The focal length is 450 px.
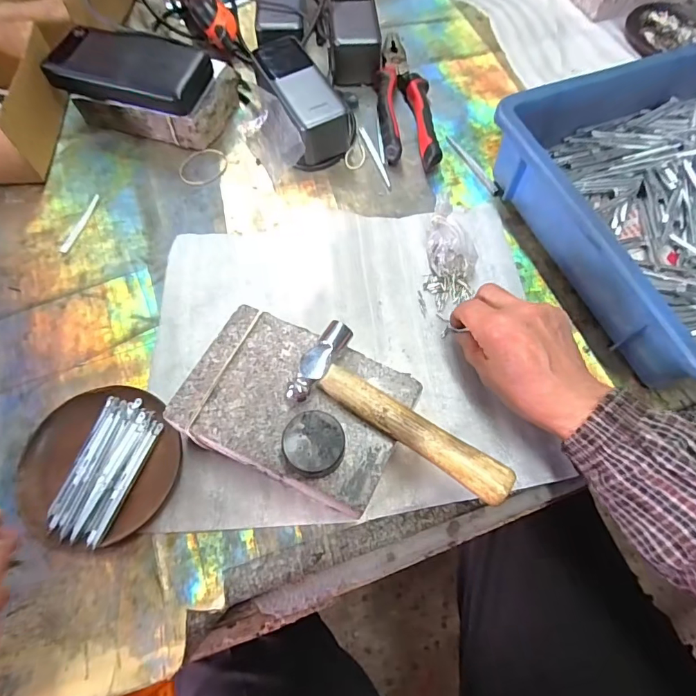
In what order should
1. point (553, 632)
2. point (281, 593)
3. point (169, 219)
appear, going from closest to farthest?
point (281, 593) → point (553, 632) → point (169, 219)

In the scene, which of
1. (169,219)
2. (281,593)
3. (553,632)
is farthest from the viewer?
(169,219)

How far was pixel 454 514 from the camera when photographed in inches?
12.61

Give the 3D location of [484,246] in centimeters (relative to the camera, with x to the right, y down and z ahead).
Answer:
(13.2, -9.8, 43.2)

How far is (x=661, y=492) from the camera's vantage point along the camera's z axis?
0.264 m

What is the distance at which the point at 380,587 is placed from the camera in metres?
0.785

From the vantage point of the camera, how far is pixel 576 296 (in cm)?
40.6

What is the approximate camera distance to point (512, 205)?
17.67 inches

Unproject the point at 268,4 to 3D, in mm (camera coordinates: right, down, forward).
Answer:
(-91, -390, 508)

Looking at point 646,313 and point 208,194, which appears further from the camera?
point 208,194

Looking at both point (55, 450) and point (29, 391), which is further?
point (29, 391)

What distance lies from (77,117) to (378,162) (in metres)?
0.338

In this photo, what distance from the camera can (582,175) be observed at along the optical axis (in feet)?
1.493

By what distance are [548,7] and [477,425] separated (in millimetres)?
577

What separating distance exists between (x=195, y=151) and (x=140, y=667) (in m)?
0.460

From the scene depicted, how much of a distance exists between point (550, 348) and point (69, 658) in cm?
37.8

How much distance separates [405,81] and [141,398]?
1.467 ft

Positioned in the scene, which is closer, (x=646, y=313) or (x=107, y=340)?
(x=646, y=313)

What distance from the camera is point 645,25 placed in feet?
1.875

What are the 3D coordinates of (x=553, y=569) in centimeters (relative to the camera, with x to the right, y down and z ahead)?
(17.6, 18.9, 38.1)

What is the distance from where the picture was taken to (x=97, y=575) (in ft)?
1.035

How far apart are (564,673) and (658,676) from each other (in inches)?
2.53

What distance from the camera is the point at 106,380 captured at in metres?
0.373
